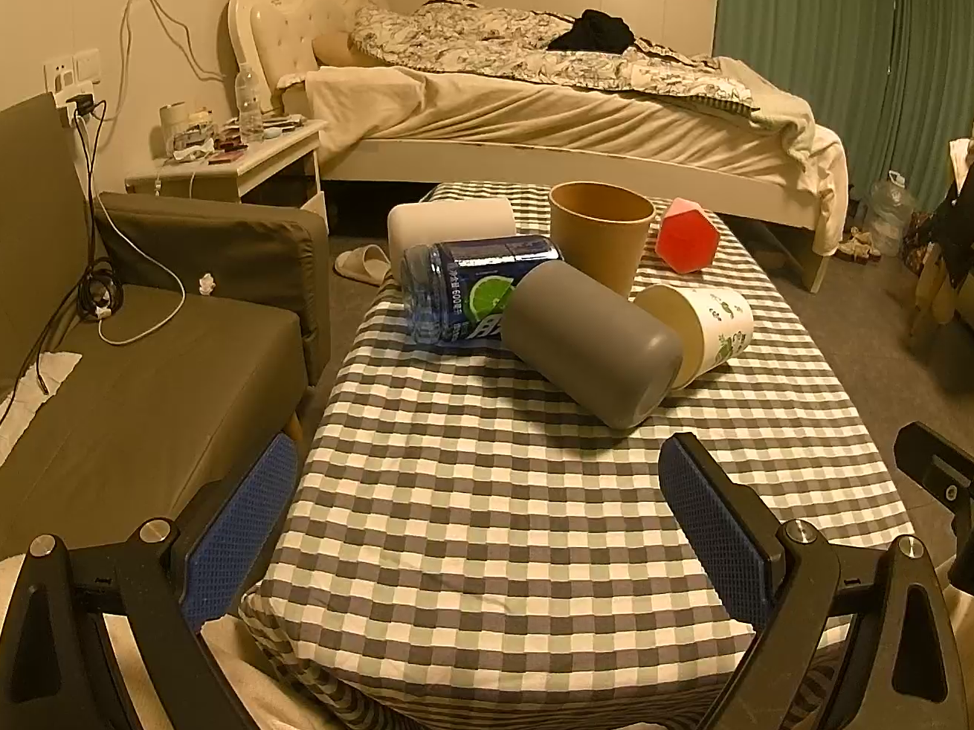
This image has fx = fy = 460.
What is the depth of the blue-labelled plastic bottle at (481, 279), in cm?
32.1
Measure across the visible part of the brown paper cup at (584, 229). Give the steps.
Physical size ≈ 7.4 cm
Edges: (551, 219), (643, 248)
Apparent size = √((643 − 551)² + (248 − 219)²) = 96 px
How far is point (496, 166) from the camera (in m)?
1.306
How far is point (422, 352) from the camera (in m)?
0.318
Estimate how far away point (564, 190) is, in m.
0.368
